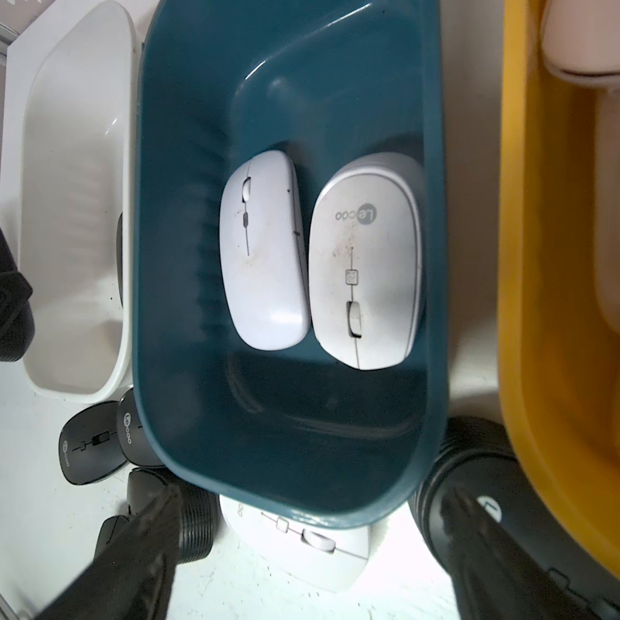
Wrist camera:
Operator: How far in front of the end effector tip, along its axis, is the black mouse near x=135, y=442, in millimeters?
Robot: 119 mm
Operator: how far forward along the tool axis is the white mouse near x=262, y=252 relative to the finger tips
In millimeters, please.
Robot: 123 mm
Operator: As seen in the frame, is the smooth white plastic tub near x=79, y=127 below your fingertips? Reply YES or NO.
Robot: NO
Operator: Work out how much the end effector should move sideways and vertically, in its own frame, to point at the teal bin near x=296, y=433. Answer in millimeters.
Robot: 10 mm left, 58 mm down
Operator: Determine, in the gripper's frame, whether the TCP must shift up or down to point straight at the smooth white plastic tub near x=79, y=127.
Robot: up
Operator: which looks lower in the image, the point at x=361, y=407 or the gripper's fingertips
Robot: the gripper's fingertips
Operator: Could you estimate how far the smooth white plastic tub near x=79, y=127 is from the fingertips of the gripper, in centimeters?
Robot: 36.4 cm
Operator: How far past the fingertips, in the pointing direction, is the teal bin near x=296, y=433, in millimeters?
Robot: 82 mm
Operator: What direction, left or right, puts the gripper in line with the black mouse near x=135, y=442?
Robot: left
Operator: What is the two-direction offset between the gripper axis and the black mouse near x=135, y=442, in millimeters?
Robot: 129 mm left, 105 mm down
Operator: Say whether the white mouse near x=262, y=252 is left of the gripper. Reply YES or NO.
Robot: YES
